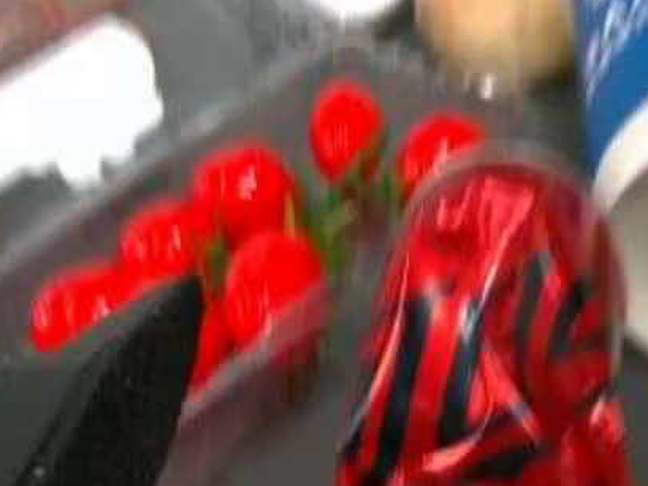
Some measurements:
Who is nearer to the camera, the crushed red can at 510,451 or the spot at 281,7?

The crushed red can at 510,451 is closest.

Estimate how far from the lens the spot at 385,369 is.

Roughly 15.5 cm from the viewpoint.

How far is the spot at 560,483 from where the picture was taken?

Close to 12.7 cm.

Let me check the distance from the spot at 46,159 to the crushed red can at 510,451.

They're about 20.4 cm apart.

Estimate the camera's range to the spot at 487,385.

14.3 cm or so.

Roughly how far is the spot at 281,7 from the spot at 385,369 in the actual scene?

23.0 cm or so.

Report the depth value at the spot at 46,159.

28.7 cm from the camera.

